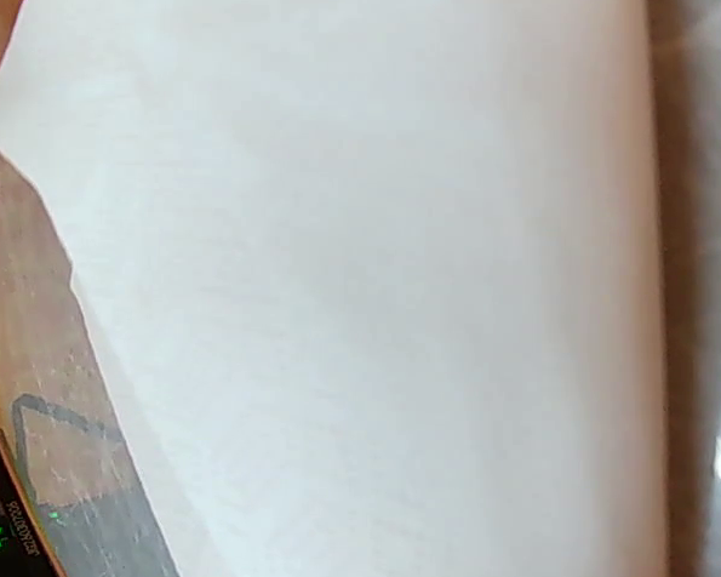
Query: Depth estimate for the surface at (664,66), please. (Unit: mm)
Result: The camera is separated from the surface at (664,66) by 60 mm.
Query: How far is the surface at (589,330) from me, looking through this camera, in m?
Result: The distance from the camera to the surface at (589,330) is 0.07 m.
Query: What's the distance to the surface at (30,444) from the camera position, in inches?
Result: The surface at (30,444) sits 12 in from the camera.
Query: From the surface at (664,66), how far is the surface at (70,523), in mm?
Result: The distance separating the surface at (664,66) and the surface at (70,523) is roughly 257 mm.
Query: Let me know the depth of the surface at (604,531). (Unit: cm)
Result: Relative to the camera, the surface at (604,531) sits at a depth of 7 cm.
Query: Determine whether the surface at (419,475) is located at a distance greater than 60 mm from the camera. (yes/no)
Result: yes
